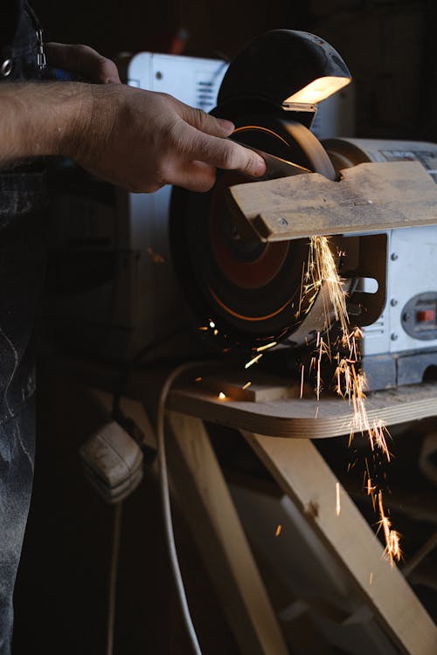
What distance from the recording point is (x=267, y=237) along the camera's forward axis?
0.79 m

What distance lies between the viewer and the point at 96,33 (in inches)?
65.5

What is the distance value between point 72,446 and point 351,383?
2.93 feet

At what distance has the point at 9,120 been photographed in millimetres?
791

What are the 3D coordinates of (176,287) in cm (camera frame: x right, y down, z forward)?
(-7, -7, 133)

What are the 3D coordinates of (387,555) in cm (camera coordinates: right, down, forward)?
(24, 33, 111)

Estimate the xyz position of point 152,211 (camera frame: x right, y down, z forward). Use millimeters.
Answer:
(-111, -195, 1300)

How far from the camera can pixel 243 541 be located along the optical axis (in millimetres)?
1310

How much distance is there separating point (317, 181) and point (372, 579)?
0.57 meters

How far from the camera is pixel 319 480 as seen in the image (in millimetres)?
1071

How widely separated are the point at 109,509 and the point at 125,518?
0.06m

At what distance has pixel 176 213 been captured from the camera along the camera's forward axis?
3.92 feet

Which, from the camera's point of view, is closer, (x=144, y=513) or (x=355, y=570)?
(x=355, y=570)

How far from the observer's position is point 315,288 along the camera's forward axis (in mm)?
955

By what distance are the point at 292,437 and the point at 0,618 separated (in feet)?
1.42

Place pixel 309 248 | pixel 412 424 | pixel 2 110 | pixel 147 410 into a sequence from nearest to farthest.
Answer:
1. pixel 2 110
2. pixel 309 248
3. pixel 147 410
4. pixel 412 424

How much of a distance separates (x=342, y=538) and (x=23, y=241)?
586mm

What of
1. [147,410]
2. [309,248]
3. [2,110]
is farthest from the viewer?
[147,410]

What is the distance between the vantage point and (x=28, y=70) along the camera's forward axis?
0.97 meters

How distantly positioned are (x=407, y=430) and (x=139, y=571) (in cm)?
67

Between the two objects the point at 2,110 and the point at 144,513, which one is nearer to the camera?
the point at 2,110

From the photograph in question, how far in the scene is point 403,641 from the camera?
1.10 meters

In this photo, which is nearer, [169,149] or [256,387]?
[169,149]
